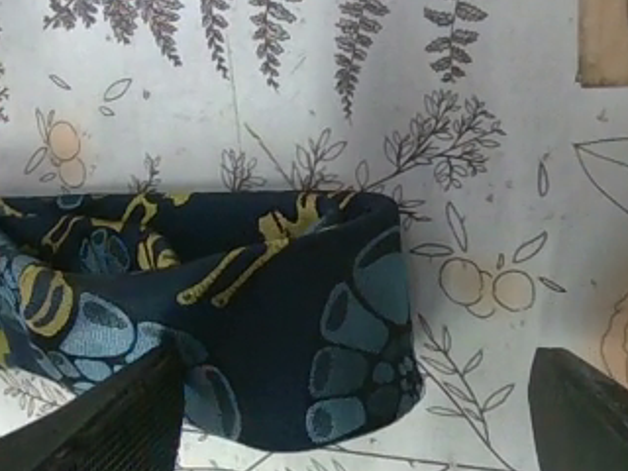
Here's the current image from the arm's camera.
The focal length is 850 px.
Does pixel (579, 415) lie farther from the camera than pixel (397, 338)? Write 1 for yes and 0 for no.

0

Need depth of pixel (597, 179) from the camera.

14.7 centimeters

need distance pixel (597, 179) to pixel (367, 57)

5.0 centimeters

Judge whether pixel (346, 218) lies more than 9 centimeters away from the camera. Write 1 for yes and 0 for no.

1

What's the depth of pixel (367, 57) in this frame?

16.6 centimeters

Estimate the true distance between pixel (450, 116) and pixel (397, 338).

4.3 centimeters

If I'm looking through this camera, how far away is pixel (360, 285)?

14.6 centimeters

